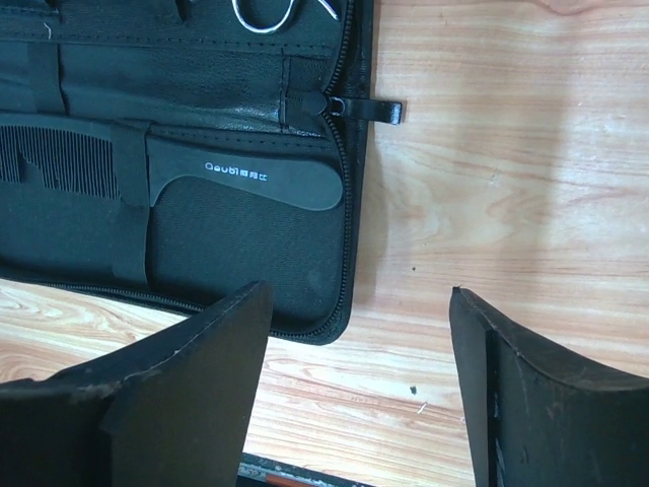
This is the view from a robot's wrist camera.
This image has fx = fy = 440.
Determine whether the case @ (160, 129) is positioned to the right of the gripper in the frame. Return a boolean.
False
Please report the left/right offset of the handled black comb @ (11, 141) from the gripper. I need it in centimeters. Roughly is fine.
18 to the left
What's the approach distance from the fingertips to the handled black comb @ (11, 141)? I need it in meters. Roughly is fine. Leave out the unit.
0.09
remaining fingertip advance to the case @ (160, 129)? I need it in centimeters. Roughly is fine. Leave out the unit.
8
